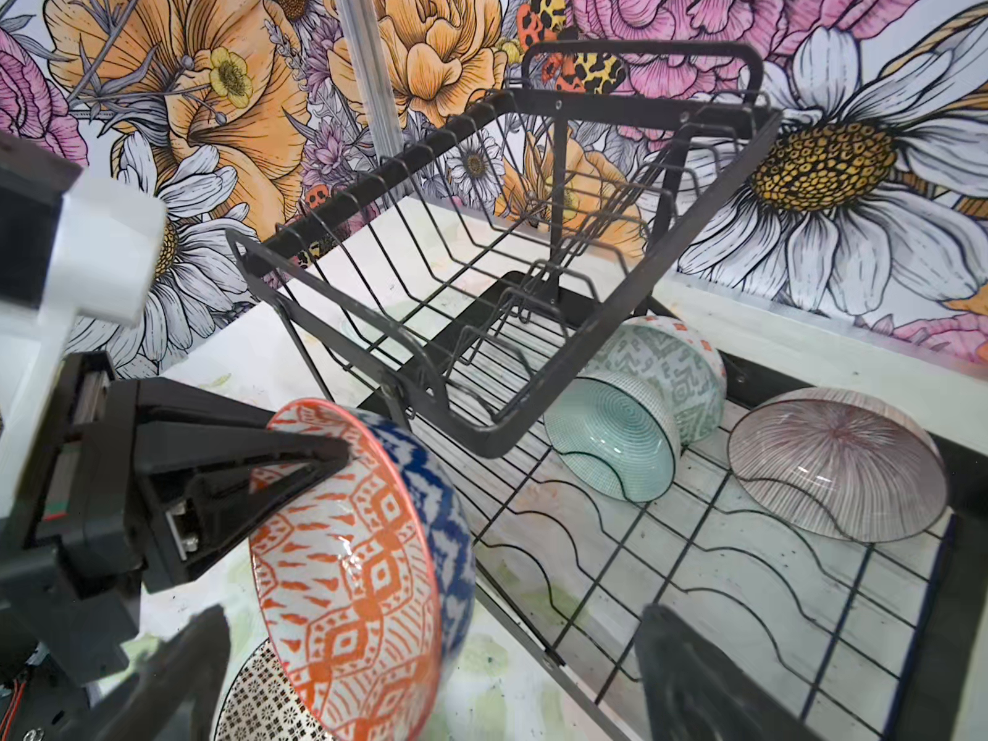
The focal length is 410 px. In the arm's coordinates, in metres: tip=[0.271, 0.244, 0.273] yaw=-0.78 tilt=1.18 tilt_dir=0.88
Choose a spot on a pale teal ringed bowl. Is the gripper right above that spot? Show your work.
Pale teal ringed bowl: pixel (612, 430)
Going straight down, the gripper lands at: (451, 657)
Error right in the image ≈ 0.121 m
Error up in the image ≈ 0.192 m
Image right, in the arm's axes = (cos(yaw), sin(yaw)) = (cos(-0.78), sin(-0.78)) = (0.711, -0.703)
Image up, in the arm's axes = (-sin(yaw), cos(yaw)) = (0.703, 0.711)
Move = error right × image right + error up × image up = 0.121 × (0.711, -0.703) + 0.192 × (0.703, 0.711) = (0.221, 0.051) m
New position = tip + move = (0.271, 0.244) + (0.221, 0.051) = (0.492, 0.295) m
Distance to move = √(0.221² + 0.051²) = 0.227 m
Lined up (within 0.02 m)? 0.227 ≥ 0.02, so no
